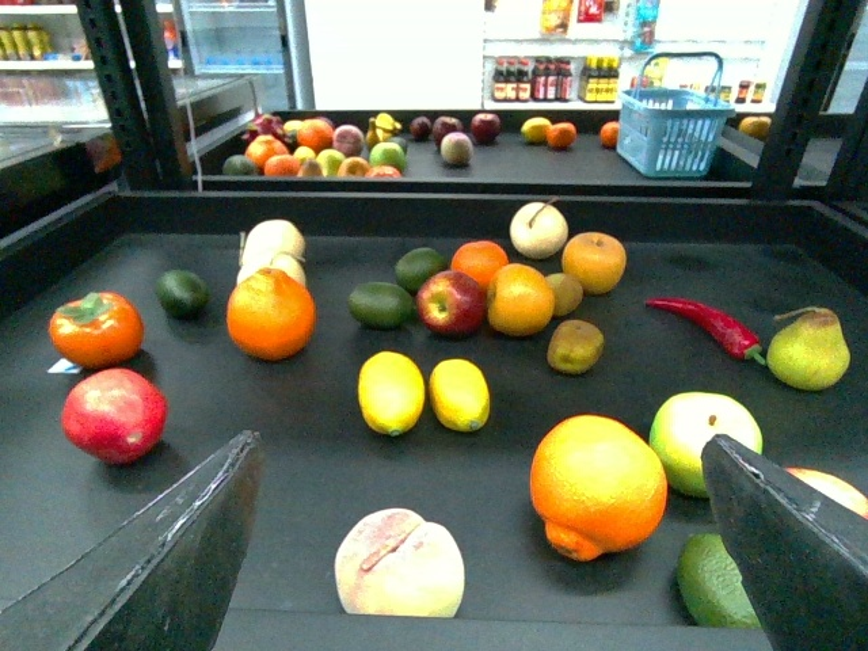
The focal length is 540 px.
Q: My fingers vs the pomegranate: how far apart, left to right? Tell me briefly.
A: 27.6 cm to the left, approximately.
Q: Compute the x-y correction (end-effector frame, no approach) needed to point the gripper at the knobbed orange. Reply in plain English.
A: Needs 10.3 cm to the right and 20.3 cm down to point at the knobbed orange.
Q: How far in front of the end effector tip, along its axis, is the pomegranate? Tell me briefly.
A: Estimated 27.9 cm.
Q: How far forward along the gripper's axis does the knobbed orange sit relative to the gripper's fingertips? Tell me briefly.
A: Still 19.1 cm.
